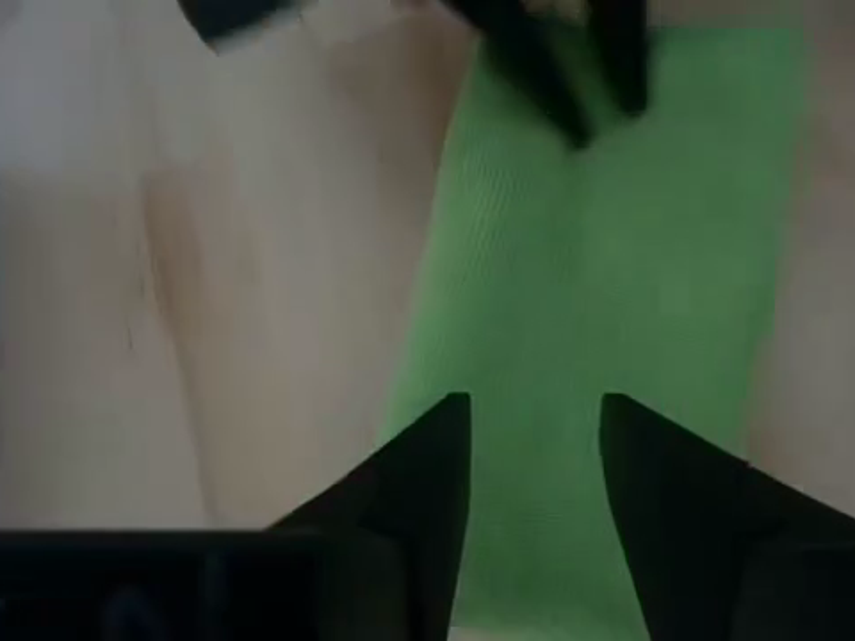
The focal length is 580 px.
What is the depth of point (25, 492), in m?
0.237
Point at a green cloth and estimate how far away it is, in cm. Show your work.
Pixel: (602, 259)
Opposite edges: (419, 287), (752, 356)
Span in the image = √((752 - 419)² + (356 - 287)²) = 340 px
Physical span ≈ 11.5 cm
Depth = focal length · physical span / span in the image = 580 · 11.5 / 340 = 19.6 cm
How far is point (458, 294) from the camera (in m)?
0.203
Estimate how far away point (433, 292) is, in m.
0.206
